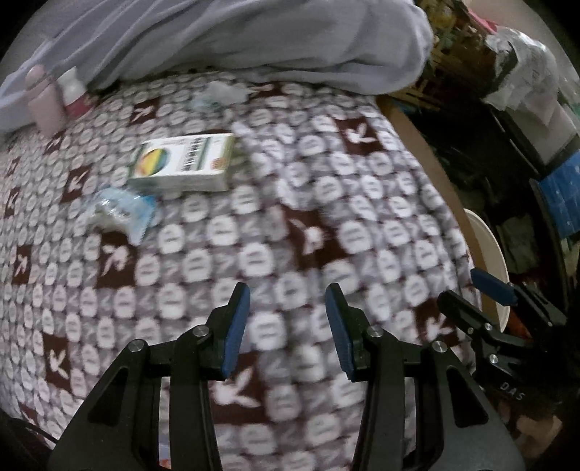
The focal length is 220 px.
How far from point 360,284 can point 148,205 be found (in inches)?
7.61

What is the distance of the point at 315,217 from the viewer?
19.6 cm

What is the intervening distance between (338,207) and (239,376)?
0.158m

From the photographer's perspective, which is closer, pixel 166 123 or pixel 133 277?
pixel 133 277

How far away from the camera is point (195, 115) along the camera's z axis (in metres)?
0.236

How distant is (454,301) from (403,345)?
0.292 ft

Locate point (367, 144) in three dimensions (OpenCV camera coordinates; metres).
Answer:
(0.091, -0.104, 0.227)

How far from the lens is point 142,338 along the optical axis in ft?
0.445

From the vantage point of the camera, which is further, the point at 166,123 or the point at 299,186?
the point at 166,123

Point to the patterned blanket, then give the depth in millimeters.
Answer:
[254,254], 174 millimeters

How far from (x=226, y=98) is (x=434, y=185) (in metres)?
0.272

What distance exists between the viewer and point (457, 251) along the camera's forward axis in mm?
174

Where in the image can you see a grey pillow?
(236, 40)

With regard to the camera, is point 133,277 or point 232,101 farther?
point 232,101

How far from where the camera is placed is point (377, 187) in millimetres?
213

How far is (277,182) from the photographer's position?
0.186 metres

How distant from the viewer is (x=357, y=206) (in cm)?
19.2

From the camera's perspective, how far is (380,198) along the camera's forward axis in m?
0.209

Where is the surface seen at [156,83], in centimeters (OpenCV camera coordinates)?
(-21.7, -25.5, 25.8)
